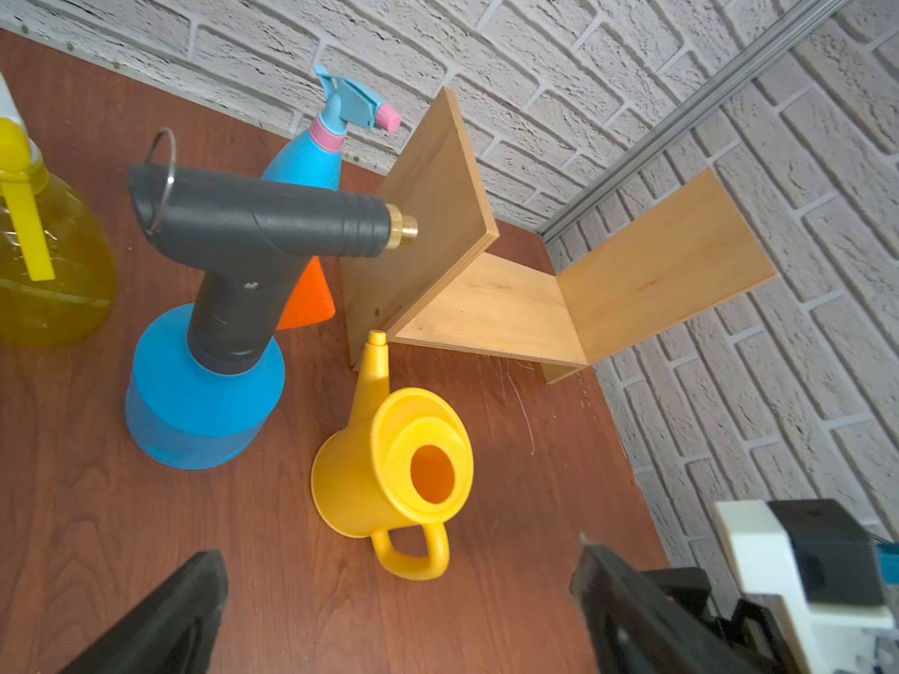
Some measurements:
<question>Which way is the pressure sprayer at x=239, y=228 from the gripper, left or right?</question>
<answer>Left.</answer>
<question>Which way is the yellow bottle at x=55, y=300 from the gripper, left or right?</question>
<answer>Left.</answer>
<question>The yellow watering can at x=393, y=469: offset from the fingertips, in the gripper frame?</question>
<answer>0.3 inches left; 4.2 inches down; 5.6 inches forward.</answer>
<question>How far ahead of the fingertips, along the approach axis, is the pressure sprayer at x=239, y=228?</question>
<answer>3.0 inches.</answer>
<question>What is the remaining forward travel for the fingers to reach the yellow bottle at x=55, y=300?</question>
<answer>6.9 inches.</answer>
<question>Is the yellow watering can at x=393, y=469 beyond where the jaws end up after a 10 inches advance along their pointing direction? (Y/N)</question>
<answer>N.</answer>
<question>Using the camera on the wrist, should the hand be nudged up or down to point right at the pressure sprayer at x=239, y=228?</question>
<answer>Up.</answer>
